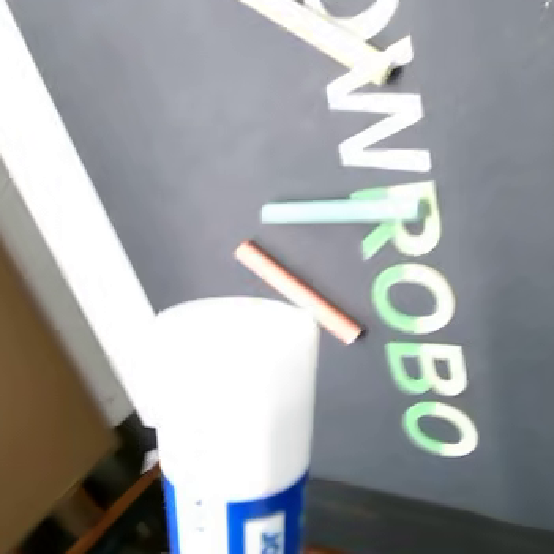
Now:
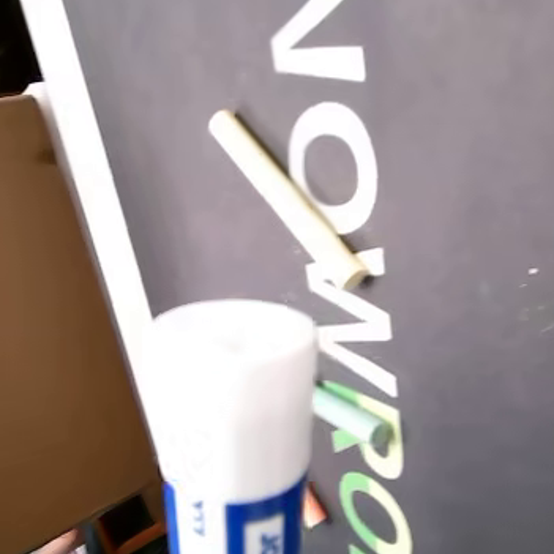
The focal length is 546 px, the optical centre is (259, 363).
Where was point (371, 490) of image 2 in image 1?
[407, 274]
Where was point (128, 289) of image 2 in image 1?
[78, 219]
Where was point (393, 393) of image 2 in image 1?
[427, 167]
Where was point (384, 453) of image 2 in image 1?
[419, 231]
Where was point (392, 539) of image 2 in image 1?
[432, 310]
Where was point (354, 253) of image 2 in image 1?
[381, 51]
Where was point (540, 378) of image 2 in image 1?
out of view
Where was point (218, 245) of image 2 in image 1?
[211, 112]
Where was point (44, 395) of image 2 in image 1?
out of view
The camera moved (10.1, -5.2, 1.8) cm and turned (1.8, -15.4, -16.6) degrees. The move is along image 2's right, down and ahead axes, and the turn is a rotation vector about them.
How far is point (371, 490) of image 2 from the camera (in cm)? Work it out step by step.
In image 1: (407, 274)
Lens distortion: small
Without the rotation = (407, 274) rotated by (-1.8, 15.4, 16.6) degrees = (599, 356)
Parallax in x = 599 − 371 = 228 px
Pixels from centre = 599 − 259 = 340 px
Depth = (focal length × move right − pixels from centre × move ahead) / parallax = (546 × 10.1 − 340 × 1.8) / 228 = (5514.6 − 612) / 228 = 4902.6 / 228 = 21.5 cm
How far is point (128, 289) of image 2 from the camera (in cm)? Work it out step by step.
In image 1: (78, 219)
Lens distortion: small
Without the rotation = (78, 219) rotated by (-1.8, 15.4, 16.6) degrees = (273, 220)
Parallax in x = 273 − 128 = 145 px
Pixels from centre = 273 − 259 = 14 px
Depth = (focal length × move right − pixels from centre × move ahead) / parallax = (546 × 10.1 − 14 × 1.8) / 145 = (5514.6 − 25.2) / 145 = 5489.4 / 145 = 37.9 cm
